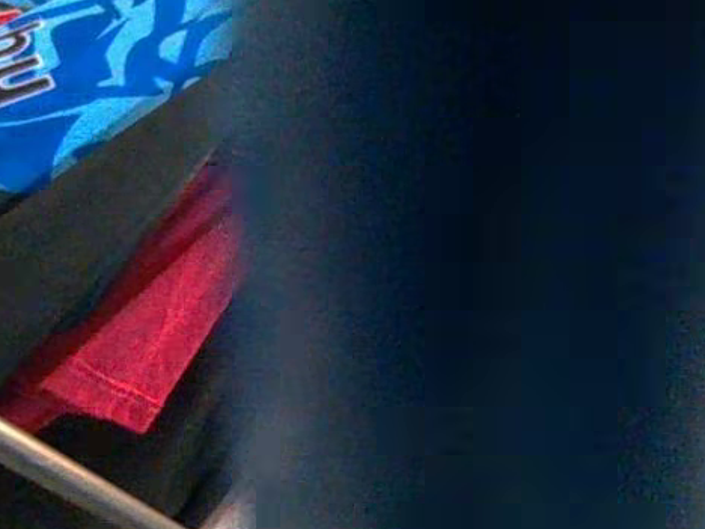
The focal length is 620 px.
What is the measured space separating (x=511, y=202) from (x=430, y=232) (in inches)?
0.61

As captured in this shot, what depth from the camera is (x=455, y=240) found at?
115 millimetres

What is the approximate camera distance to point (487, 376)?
4.76 inches

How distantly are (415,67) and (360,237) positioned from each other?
0.038 m

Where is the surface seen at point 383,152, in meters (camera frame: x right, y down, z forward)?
(0.006, -0.022, 0.123)

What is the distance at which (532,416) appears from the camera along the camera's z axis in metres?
0.130

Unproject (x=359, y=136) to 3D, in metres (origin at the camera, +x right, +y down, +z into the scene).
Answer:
(0.002, -0.029, 0.142)

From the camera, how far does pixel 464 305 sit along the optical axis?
0.116 metres

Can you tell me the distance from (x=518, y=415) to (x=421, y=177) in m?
0.051

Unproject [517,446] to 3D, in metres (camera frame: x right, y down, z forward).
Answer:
(0.034, 0.038, 0.127)

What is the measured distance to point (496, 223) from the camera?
0.367 ft

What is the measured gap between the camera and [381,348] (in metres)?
0.142

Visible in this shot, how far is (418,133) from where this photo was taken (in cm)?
11.4

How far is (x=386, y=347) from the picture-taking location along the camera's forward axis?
0.139 meters

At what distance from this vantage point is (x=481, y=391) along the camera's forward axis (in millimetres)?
123
